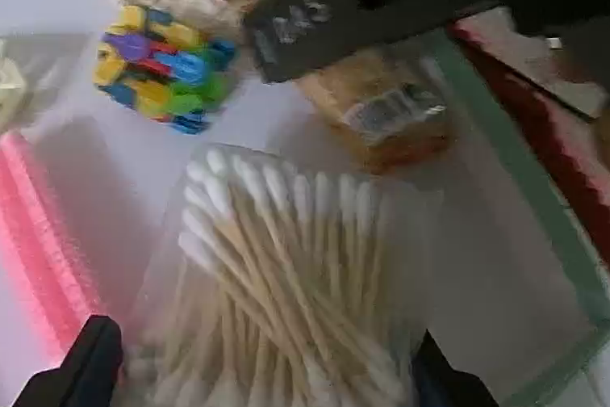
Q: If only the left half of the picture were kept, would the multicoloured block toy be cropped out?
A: no
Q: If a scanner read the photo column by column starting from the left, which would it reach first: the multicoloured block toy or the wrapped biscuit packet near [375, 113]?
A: the multicoloured block toy
